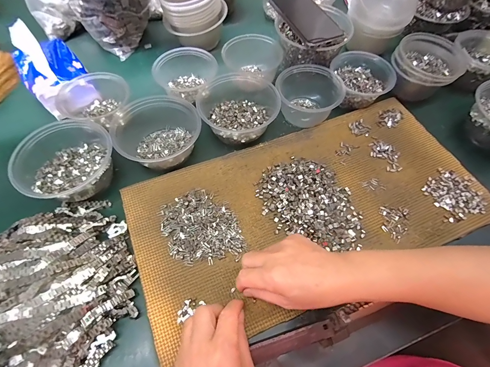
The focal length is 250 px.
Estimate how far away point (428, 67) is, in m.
0.443
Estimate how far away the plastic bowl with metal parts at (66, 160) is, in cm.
38.0
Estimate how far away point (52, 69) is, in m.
0.409
